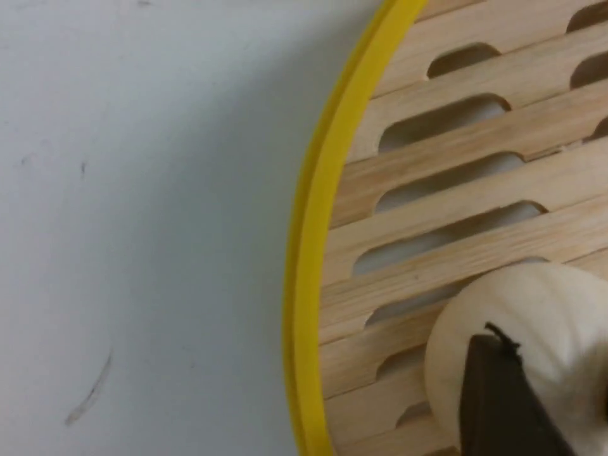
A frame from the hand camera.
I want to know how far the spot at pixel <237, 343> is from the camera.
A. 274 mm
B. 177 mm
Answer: B. 177 mm
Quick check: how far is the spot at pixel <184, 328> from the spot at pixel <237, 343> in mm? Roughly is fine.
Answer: 17 mm
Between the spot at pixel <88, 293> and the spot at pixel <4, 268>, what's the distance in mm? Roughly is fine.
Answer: 25 mm
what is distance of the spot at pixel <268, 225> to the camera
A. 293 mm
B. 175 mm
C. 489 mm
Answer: B. 175 mm
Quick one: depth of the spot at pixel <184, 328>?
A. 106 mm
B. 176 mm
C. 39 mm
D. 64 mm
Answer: B. 176 mm
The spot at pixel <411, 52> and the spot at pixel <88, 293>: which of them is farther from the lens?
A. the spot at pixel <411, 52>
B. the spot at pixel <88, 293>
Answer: B. the spot at pixel <88, 293>
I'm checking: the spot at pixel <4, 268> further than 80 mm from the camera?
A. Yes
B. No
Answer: A. Yes
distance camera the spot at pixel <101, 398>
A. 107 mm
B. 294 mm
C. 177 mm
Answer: C. 177 mm
